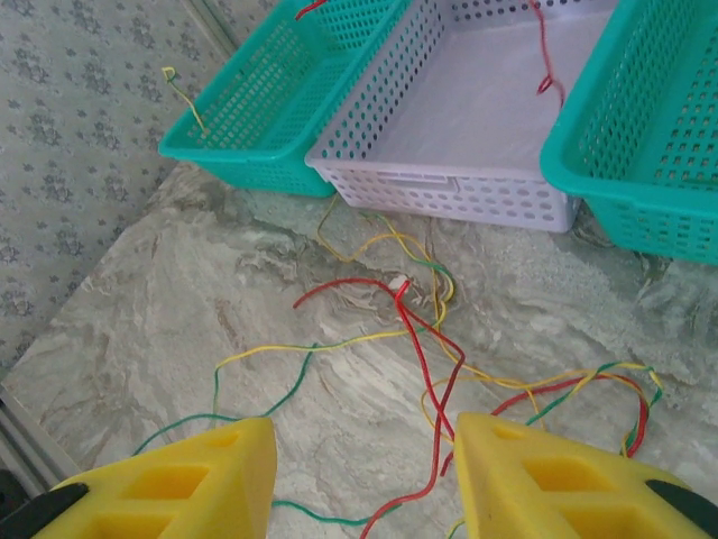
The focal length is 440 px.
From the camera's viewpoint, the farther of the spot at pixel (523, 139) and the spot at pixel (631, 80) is the spot at pixel (523, 139).
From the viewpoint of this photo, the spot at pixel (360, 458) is 32.9 cm away.
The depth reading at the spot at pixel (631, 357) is 28.8 cm.
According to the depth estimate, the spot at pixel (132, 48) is 72.4 cm from the camera.
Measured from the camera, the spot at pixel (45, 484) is 46.1 cm away.
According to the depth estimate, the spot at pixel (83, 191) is 70.3 cm from the camera.
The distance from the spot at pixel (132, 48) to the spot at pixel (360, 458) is 75.0 cm.
